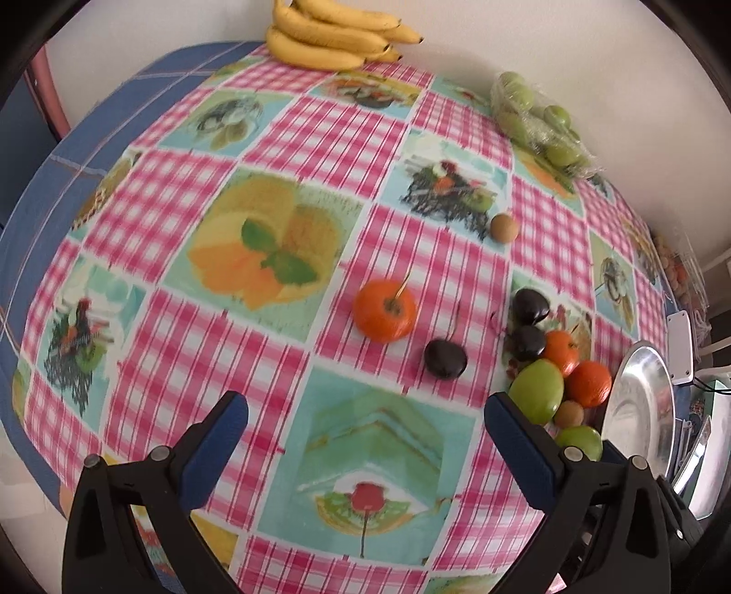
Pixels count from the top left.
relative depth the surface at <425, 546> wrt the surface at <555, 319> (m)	-0.071
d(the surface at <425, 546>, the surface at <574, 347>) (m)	0.180
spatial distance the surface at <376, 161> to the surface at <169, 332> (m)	0.215
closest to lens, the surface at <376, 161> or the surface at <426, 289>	surface at <426, 289>
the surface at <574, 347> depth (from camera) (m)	0.168
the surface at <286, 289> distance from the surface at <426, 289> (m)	0.096
